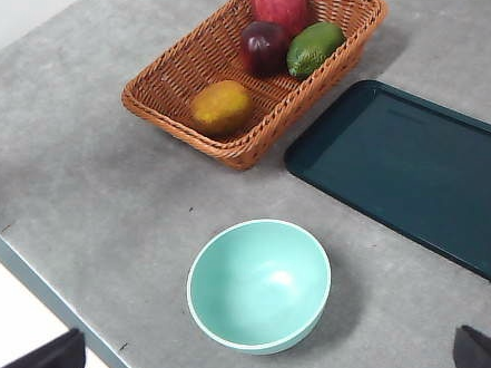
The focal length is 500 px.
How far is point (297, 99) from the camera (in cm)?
51.9
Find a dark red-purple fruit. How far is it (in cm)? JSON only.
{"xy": [263, 47], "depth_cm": 58.1}
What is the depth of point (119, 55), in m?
0.722
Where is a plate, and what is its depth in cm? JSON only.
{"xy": [438, 175], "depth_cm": 50.3}
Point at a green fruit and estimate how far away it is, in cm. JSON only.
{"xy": [315, 48], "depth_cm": 56.1}
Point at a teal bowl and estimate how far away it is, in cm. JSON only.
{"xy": [258, 284], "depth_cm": 46.3}
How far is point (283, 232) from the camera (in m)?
0.445
